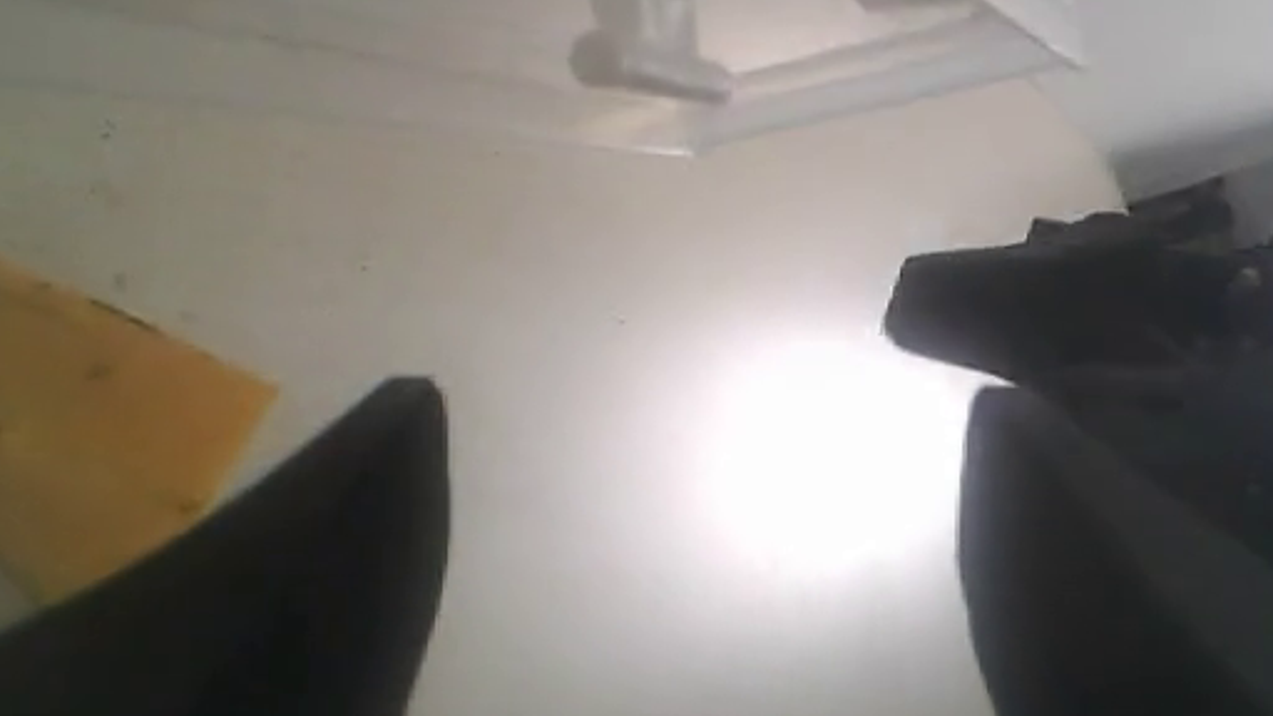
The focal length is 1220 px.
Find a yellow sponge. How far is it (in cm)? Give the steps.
Location: (88, 418)
Opposite edges: (0, 568), (118, 310)
Span in the image = sqrt((118 - 0)^2 + (568 - 310)^2) = 284 px
True span: about 5.0 cm
Distance from the camera = focal length * true span / span in the image = 1220 * 5.0 / 284 = 21.5 cm
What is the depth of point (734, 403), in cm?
52.1
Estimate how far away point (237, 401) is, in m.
0.22
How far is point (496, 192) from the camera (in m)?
0.42
